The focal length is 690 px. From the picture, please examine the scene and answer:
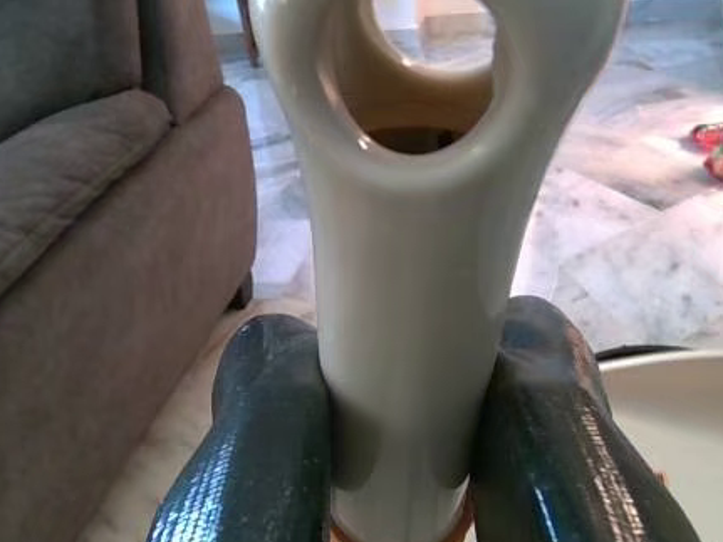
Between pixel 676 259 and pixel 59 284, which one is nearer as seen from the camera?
pixel 59 284

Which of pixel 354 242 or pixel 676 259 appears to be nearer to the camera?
pixel 354 242

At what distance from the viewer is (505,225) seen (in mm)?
65

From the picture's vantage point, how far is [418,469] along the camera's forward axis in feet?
0.278

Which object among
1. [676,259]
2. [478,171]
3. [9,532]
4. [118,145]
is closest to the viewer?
[478,171]

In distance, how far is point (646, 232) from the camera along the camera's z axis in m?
1.447

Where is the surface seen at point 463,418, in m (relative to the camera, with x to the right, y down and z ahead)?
(0.012, 0.017, 0.080)

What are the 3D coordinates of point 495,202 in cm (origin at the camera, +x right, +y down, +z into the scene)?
(1.2, -0.6, 6.3)

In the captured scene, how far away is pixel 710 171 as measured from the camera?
1.604 meters

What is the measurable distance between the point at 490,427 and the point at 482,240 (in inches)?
0.91

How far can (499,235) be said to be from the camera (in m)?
0.066

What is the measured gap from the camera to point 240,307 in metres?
1.437

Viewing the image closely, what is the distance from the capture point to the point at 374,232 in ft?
0.210

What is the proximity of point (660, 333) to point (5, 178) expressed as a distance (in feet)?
3.404

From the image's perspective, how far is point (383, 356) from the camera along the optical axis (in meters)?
0.073

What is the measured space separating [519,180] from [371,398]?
30 millimetres

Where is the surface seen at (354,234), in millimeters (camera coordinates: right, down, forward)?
(-1, -4, 66)

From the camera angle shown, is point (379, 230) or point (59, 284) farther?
point (59, 284)

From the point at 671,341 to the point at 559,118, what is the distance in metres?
1.224

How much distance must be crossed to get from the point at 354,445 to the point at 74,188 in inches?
33.82

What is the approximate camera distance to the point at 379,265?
0.066 metres

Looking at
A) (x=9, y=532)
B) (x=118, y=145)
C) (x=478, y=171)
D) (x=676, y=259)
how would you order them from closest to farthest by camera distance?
(x=478, y=171) → (x=9, y=532) → (x=118, y=145) → (x=676, y=259)
